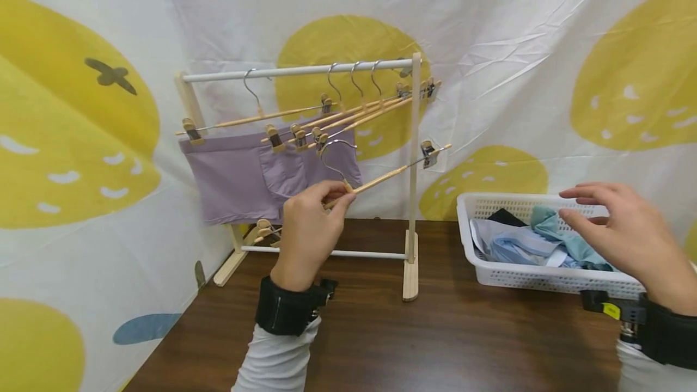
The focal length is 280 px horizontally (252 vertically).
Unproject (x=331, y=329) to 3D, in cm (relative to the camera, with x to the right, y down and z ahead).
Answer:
(-3.8, 25.9, 49.7)

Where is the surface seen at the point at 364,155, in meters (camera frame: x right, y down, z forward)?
(0.026, -0.108, 0.664)

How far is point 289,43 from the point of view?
0.53 metres

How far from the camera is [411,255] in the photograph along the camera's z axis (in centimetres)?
62.1

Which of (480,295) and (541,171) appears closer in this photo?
(480,295)

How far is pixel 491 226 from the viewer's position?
26.67 inches

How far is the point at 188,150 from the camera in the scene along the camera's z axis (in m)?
0.51

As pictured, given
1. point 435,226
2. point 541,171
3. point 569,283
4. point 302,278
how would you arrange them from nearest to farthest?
1. point 302,278
2. point 569,283
3. point 541,171
4. point 435,226

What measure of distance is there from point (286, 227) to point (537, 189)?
629 millimetres

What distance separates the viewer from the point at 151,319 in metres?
0.50

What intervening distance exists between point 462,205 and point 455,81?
0.987ft

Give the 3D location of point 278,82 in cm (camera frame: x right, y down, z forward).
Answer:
(-15.6, -26.4, 58.4)

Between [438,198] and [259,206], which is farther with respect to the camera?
[438,198]

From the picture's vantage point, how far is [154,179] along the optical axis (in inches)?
18.88

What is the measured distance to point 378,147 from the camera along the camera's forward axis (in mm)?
655

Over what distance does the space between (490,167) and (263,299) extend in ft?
1.92

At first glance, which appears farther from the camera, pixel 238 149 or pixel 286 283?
pixel 238 149

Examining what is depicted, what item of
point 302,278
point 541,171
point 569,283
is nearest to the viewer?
point 302,278

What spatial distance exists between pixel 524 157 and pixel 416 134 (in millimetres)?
253

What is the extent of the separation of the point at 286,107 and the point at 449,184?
0.43 metres

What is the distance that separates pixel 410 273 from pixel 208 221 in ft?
1.48

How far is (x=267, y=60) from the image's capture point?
1.867 ft

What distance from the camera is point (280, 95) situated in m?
0.60
